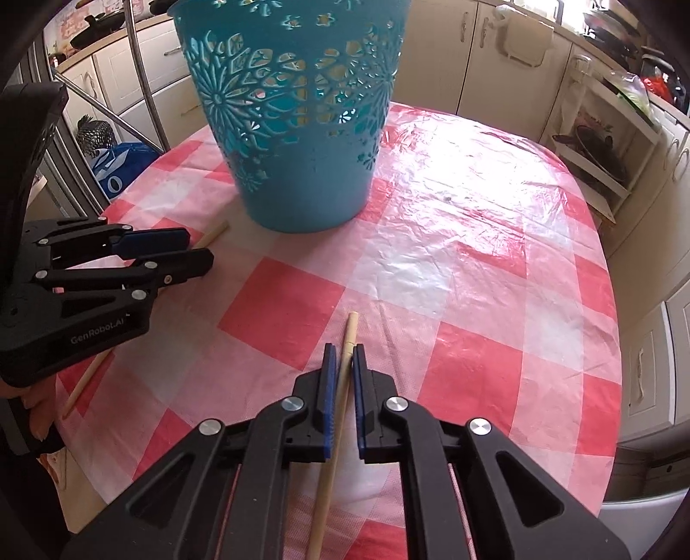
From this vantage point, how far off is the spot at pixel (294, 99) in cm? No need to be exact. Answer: 9
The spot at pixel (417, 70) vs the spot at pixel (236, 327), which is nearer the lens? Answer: spot at pixel (236, 327)
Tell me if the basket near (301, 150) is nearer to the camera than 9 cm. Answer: No.
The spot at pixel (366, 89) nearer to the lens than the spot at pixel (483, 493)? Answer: No.
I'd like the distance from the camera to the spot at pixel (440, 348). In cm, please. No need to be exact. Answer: 13
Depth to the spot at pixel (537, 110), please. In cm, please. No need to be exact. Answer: 64
